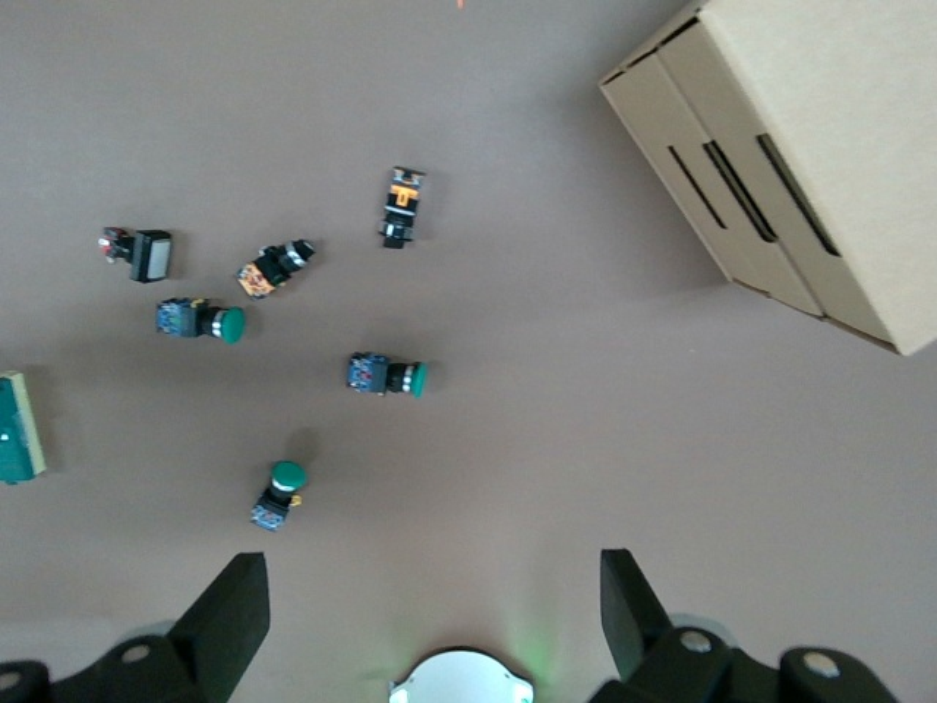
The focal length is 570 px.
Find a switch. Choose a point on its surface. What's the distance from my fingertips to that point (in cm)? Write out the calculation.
Where the fingertips would meet: at (434, 560), depth ≈ 16.4 cm
Switch: at (151, 255), depth ≈ 55.3 cm
Ahead = object depth - fingertip depth = 55.3 - 16.4 = 38.9 cm
Right of the fingertips ≈ -30.4 cm
Down from the fingertips ≈ -15.6 cm
Straight-line distance = √(ahead² + right² + down²) = √(38.9² + (-30.4)² + (-15.6)²) = 51.8 cm
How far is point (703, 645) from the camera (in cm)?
10.2
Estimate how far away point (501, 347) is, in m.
0.61
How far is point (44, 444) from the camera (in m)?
0.64
